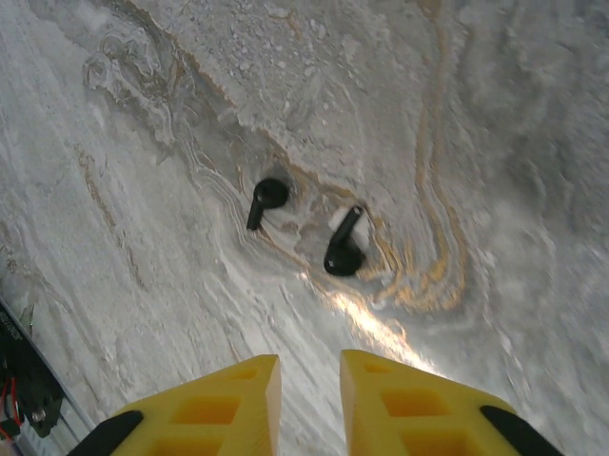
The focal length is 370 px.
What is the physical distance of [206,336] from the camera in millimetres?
231

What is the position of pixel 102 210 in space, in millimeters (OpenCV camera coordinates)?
(-149, -13, 270)

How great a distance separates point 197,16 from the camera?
7.79 inches

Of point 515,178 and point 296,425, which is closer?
point 515,178

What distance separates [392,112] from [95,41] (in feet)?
0.703

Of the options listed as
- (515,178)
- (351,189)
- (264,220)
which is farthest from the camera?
(264,220)

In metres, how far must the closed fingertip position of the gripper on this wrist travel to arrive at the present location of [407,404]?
0.029

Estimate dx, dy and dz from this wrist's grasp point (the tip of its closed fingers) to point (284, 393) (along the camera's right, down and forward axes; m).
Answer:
(-0.012, 0.056, 0.110)

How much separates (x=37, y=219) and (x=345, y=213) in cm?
29.8

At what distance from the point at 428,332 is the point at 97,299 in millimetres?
255

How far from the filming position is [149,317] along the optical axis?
25.9cm

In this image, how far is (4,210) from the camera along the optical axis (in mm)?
357

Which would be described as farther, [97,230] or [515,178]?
[97,230]

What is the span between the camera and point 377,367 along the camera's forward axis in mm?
80

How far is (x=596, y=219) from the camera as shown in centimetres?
12.2

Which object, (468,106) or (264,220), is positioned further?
(264,220)

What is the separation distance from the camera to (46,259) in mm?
326

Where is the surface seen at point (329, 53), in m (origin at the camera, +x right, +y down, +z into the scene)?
(0.010, -0.077, 0.162)

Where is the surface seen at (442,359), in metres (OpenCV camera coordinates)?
(0.057, 0.055, 0.156)

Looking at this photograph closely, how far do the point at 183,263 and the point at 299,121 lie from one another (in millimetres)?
118

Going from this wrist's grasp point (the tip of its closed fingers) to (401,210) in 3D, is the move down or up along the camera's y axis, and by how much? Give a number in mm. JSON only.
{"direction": "up", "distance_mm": 43}

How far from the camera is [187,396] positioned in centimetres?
7.0

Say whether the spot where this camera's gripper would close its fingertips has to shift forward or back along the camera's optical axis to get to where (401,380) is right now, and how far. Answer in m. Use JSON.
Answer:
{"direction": "back", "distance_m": 0.021}

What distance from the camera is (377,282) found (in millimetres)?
166

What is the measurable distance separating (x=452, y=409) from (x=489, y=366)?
0.329 feet

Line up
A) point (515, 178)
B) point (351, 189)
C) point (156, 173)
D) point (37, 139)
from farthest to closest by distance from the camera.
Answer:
point (37, 139) → point (156, 173) → point (351, 189) → point (515, 178)

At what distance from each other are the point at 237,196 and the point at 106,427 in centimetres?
15.0
